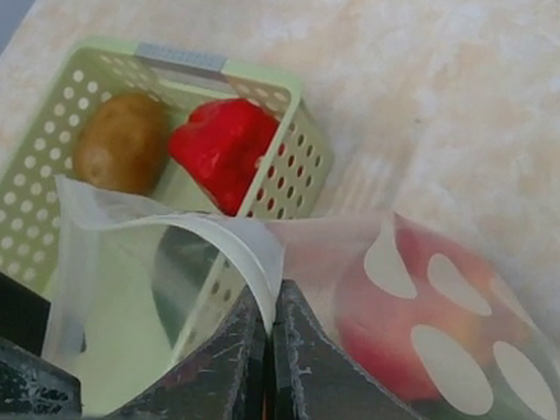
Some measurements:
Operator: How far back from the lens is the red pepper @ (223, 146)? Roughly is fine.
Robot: 41 centimeters
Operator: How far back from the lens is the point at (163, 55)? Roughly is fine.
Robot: 44 centimeters
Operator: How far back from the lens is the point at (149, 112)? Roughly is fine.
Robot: 49 centimeters
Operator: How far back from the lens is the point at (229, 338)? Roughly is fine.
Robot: 11 centimeters
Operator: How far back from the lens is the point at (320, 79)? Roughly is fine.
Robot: 48 centimeters
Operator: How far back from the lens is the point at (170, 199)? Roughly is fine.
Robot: 50 centimeters
